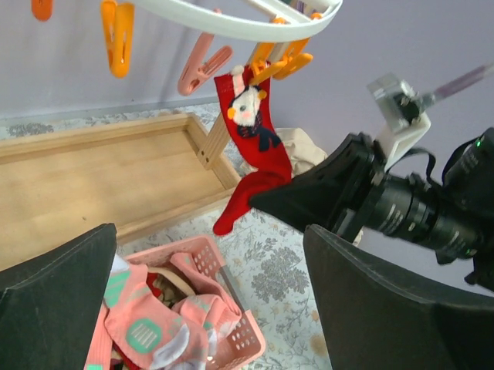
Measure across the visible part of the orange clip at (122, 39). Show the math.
Real span ≈ 2.3 cm
Endpoints: (105, 39), (132, 39)
Span in pixels = 132 - 105 = 27 px
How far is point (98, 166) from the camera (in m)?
0.656
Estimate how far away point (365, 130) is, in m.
0.784
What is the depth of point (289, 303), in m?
0.661
